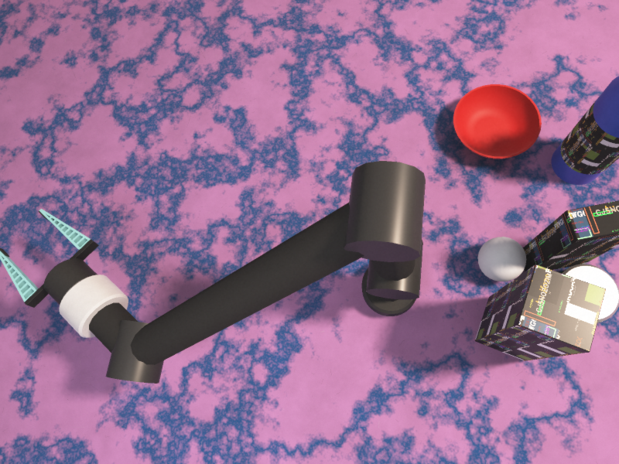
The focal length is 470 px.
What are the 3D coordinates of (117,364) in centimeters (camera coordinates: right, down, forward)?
(-23.6, 16.3, 57.5)

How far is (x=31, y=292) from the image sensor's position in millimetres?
652

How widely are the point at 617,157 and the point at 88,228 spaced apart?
2.796 feet

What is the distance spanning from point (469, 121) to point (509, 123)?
0.218 feet

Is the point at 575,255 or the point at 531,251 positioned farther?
the point at 531,251

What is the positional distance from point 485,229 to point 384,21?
445 mm

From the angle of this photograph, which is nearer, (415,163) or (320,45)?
(415,163)

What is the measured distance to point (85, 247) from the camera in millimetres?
661

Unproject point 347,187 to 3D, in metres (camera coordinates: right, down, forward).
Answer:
(0.064, -0.076, 0.796)

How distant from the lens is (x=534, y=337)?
52.1cm

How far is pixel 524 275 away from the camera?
54.4 cm

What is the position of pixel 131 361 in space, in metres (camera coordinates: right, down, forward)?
(-0.218, 0.159, 0.574)

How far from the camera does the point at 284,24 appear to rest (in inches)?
36.08

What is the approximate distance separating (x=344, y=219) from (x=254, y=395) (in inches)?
16.31

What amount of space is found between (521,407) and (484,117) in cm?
46.6

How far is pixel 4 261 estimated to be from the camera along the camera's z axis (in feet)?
2.190

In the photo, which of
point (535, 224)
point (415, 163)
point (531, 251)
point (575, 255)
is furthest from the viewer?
point (415, 163)

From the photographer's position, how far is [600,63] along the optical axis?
812 mm

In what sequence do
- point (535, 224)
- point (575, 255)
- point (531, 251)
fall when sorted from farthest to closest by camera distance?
point (535, 224) > point (531, 251) > point (575, 255)

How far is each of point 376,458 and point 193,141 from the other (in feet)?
1.997

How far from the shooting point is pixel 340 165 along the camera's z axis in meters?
0.810

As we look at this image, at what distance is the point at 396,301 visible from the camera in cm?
69.4

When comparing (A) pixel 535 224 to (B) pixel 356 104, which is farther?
(B) pixel 356 104
